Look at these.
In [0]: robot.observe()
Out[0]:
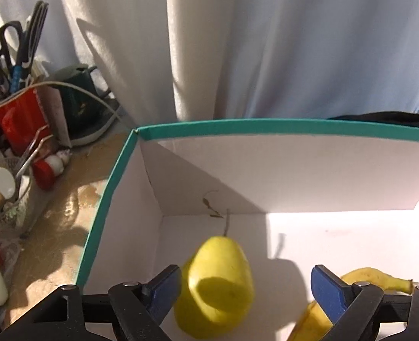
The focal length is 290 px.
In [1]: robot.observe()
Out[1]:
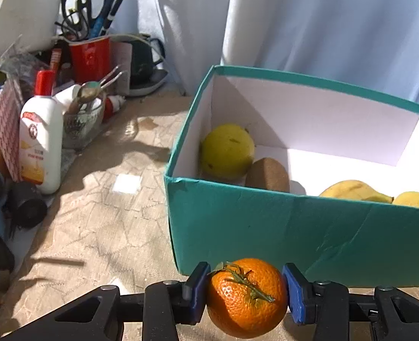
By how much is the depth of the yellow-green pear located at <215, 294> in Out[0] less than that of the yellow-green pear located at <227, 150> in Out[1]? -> 13.2 cm
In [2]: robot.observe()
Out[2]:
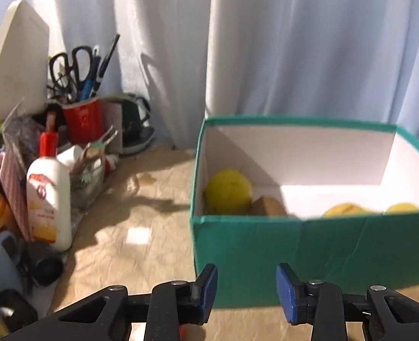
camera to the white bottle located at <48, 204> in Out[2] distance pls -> about 32.0 cm
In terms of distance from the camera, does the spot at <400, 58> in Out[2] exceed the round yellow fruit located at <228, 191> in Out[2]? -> yes
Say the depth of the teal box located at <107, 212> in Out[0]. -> about 16.9 cm
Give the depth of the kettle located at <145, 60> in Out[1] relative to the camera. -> about 52.7 cm
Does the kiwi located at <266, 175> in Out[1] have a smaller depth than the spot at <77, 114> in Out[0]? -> yes
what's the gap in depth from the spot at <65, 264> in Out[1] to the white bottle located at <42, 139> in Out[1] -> about 6.4 cm
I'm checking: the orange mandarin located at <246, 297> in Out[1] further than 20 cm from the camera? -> no
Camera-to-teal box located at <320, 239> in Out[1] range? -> about 17.8 cm
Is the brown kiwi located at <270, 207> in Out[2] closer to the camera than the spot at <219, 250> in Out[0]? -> no
